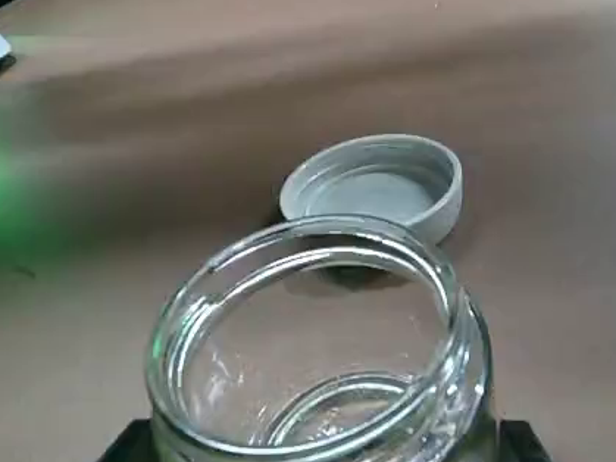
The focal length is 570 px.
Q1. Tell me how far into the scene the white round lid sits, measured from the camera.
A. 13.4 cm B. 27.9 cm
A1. B

